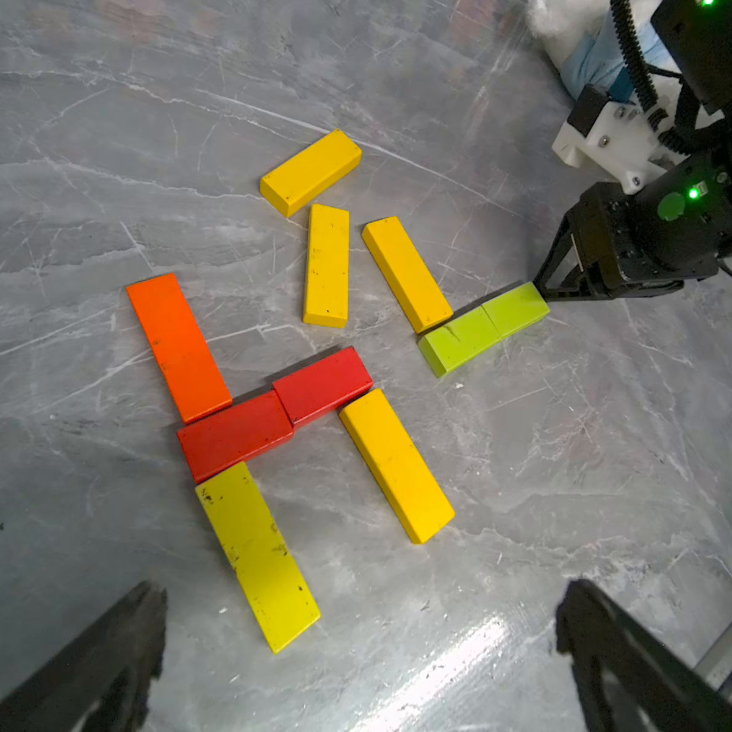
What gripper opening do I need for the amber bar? 3.2 cm.
